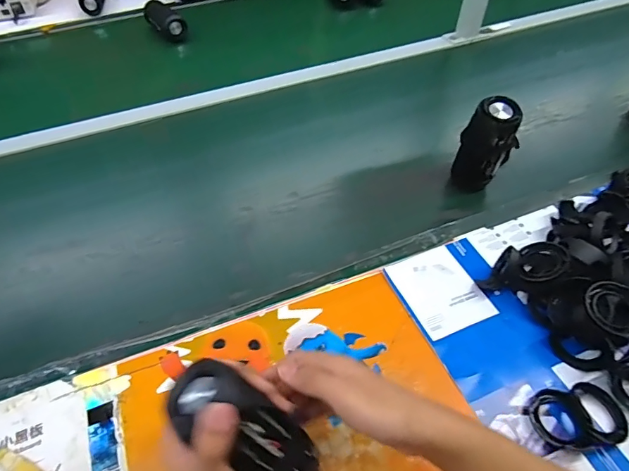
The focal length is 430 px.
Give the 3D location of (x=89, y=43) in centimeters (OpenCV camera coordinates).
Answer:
(-69.9, -59.8, 127.1)

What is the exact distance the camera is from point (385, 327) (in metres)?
0.55

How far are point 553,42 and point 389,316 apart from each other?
0.91 metres

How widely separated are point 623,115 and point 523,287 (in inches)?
21.63

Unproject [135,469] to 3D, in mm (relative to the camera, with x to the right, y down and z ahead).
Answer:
(-188, 245, 437)

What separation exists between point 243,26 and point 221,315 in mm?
1163

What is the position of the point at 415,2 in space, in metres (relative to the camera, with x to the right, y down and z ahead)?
(0.288, -0.670, 1.235)

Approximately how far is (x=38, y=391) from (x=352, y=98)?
102.5 centimetres

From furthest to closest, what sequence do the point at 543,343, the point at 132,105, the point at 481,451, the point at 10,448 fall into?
the point at 132,105 > the point at 543,343 > the point at 10,448 > the point at 481,451

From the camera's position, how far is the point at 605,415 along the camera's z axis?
482 mm

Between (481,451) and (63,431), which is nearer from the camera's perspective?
(481,451)

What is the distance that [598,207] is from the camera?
0.66m

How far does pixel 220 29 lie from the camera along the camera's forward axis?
54.89 inches

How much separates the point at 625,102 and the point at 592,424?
0.69 meters

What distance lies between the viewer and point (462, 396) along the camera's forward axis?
49.5cm

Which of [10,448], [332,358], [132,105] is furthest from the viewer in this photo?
[132,105]

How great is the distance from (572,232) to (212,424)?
538mm

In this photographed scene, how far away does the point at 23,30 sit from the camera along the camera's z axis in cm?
120.9

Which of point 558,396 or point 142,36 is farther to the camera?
point 142,36

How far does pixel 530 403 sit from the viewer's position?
49.0 centimetres

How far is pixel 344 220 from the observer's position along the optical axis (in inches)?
40.86

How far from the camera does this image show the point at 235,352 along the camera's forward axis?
0.52m

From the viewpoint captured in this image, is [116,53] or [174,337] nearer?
[174,337]
